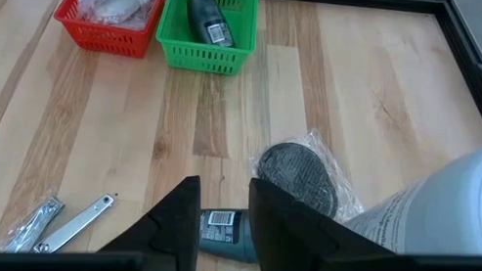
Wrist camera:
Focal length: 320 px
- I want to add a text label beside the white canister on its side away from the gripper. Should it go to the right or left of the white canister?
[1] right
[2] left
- 1
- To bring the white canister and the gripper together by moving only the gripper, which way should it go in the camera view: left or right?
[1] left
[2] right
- 2
